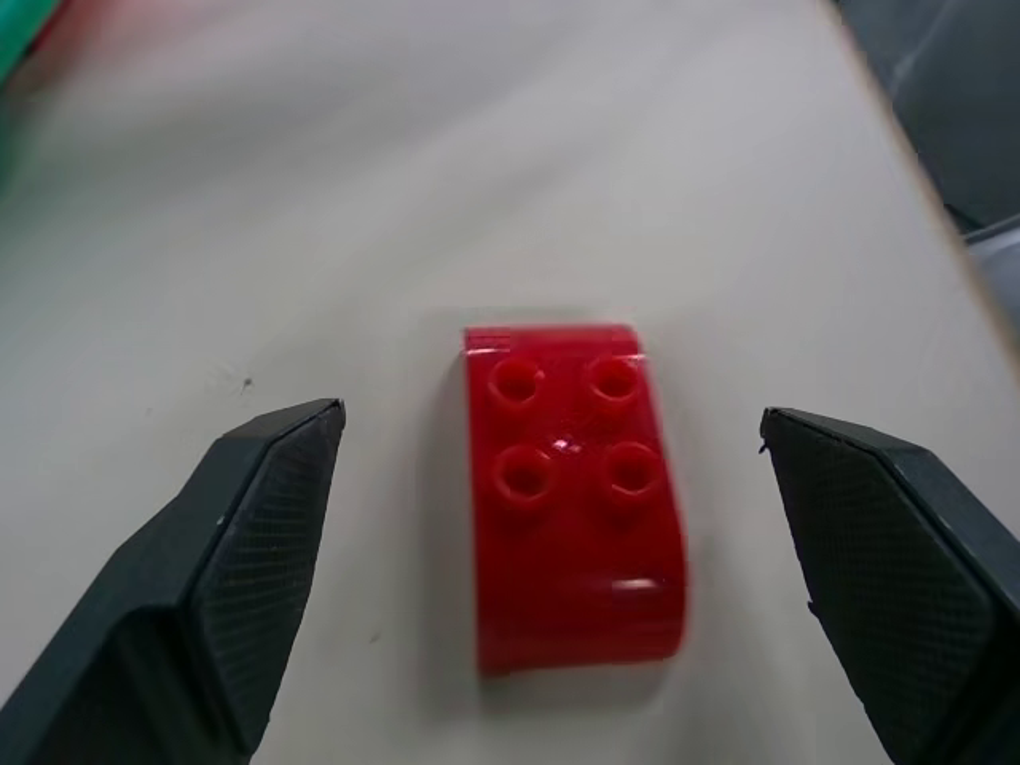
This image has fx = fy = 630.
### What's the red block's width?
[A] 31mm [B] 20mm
A

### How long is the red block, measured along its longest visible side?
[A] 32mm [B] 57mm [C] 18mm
B

